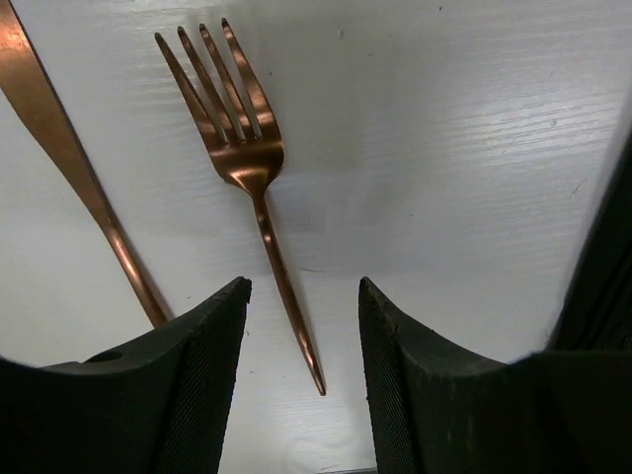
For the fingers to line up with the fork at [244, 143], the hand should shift 0.019 m to the left.
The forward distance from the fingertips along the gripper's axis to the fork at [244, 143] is 0.029 m.
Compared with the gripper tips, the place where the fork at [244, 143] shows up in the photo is higher.
